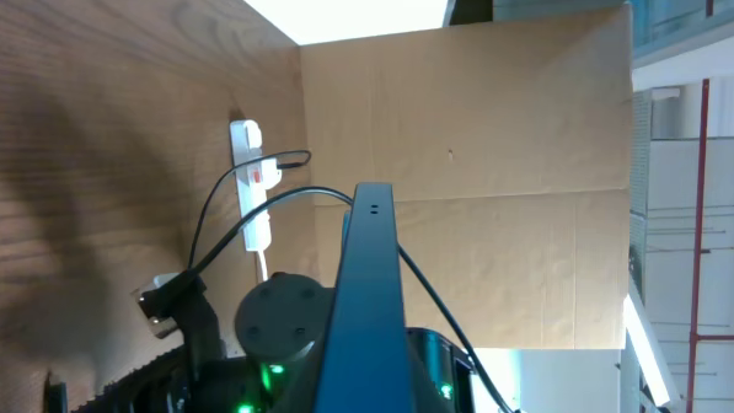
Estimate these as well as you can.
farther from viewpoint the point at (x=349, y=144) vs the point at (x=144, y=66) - The point at (x=349, y=144)
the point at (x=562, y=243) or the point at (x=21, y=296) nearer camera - The point at (x=21, y=296)
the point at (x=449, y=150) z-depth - 39 inches
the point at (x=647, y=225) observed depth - 114 inches
